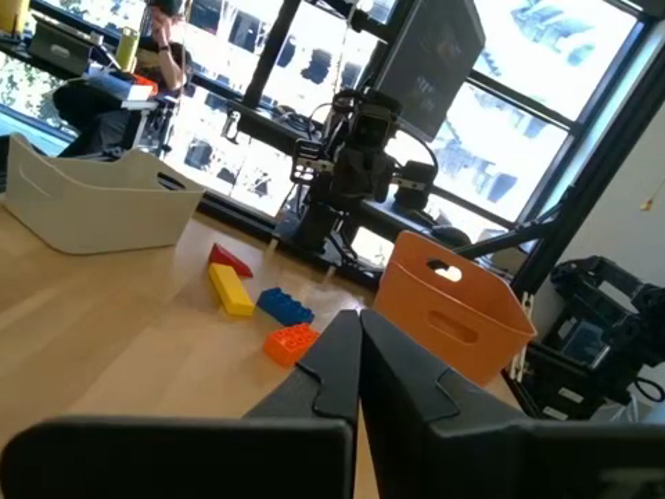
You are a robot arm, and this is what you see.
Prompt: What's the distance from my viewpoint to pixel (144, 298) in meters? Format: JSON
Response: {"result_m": 0.5}

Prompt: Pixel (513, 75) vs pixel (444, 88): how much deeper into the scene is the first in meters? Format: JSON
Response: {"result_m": 2.1}

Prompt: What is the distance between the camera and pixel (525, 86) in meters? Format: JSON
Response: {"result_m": 3.4}

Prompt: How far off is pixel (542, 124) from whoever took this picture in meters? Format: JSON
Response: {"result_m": 3.5}

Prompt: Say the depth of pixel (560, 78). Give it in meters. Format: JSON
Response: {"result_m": 3.4}

